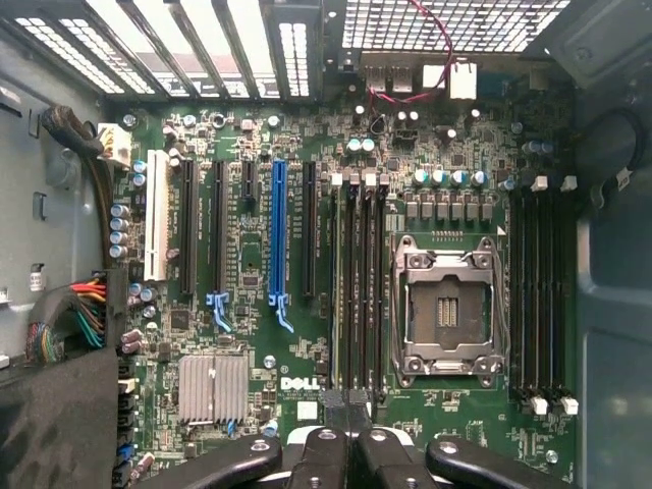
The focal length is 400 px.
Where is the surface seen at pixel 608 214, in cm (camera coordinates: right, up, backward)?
(18.3, 2.2, -25.6)

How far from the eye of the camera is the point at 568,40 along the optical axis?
0.220 m

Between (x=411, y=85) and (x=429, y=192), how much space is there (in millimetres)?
73

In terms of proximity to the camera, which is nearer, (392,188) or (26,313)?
(26,313)

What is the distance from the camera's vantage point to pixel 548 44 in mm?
236

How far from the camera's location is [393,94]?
0.274 metres

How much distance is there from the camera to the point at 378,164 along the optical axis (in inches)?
11.13

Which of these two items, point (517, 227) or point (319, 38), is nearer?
point (319, 38)

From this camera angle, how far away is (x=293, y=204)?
28.1 centimetres

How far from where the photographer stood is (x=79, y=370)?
213mm

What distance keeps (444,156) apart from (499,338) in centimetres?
13.3

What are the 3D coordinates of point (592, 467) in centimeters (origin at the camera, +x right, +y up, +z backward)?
(17.8, -14.5, -26.4)

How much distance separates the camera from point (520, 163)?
284 mm

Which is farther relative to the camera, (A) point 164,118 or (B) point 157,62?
(A) point 164,118

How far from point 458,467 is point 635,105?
24.4 centimetres

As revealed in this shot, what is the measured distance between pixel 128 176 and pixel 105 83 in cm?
6.1

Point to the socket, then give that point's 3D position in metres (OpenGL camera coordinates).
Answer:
(448, 312), at (0.086, -0.044, -0.278)

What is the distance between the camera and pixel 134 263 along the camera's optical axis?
0.273 m
